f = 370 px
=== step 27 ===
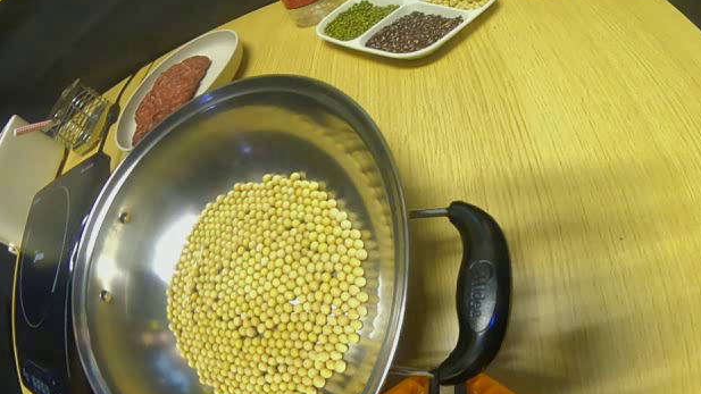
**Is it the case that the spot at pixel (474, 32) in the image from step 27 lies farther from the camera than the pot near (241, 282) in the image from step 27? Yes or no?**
Yes.

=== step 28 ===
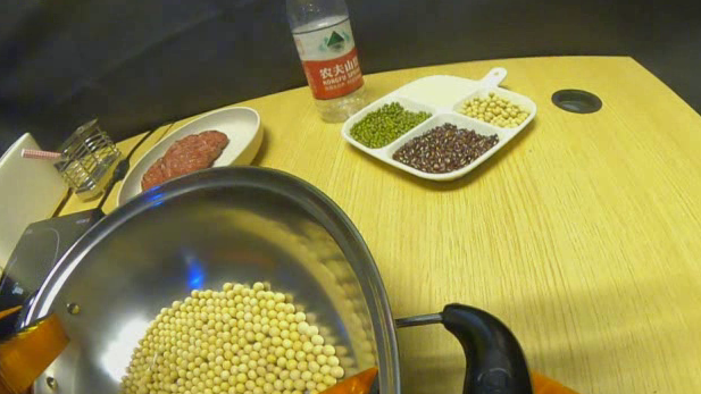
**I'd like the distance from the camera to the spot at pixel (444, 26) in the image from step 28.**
425 mm.

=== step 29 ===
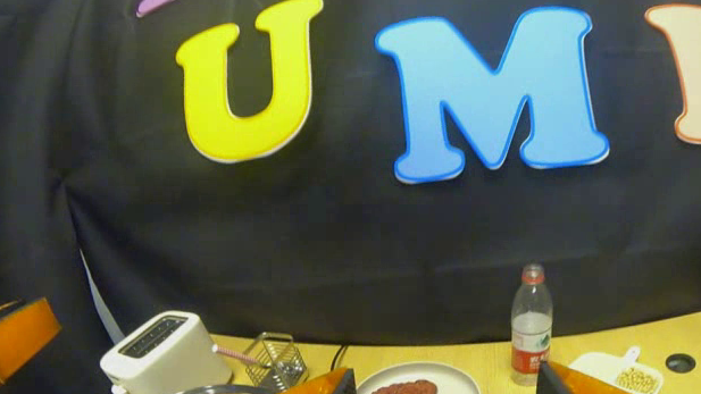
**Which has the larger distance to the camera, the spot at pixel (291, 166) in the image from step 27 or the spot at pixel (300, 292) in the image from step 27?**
The spot at pixel (291, 166) in the image from step 27.

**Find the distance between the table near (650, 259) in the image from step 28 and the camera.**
168 mm.

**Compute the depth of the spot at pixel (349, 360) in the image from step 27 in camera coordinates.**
183 mm.

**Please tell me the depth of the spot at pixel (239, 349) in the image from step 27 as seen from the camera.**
215 mm.

